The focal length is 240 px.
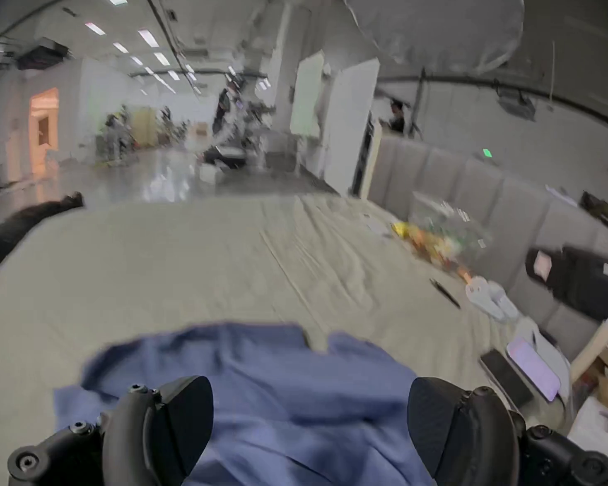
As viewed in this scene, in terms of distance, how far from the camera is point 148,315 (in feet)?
1.050

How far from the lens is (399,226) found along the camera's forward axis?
32.11 inches

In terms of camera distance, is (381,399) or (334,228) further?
(334,228)

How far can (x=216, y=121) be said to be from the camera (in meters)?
3.769

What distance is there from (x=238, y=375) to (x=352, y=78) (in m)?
3.425

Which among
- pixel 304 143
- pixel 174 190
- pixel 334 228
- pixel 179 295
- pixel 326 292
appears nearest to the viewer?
pixel 179 295

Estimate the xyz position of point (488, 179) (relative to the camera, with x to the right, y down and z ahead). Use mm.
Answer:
(579, -223, 585)

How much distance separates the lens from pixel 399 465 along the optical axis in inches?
6.60

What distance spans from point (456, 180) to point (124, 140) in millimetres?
6530

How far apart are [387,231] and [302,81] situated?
419.4 centimetres

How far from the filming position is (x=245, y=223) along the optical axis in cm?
68.9

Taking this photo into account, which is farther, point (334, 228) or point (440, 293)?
point (334, 228)

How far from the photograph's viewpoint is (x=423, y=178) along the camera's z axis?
824 millimetres

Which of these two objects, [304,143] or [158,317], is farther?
[304,143]

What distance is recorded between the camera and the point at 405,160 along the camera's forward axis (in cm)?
90.4

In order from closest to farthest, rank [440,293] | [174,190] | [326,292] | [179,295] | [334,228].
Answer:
[179,295] → [326,292] → [440,293] → [334,228] → [174,190]

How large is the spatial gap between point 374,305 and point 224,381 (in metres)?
0.313

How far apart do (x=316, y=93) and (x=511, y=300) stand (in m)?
3.862

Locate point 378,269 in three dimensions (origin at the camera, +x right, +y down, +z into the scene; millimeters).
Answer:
(187, 63, 571)

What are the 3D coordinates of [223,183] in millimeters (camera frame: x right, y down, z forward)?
(-1049, -795, 2959)

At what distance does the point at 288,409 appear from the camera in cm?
22.5

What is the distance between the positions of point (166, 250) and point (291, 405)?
444mm

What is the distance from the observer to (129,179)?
298.8 cm
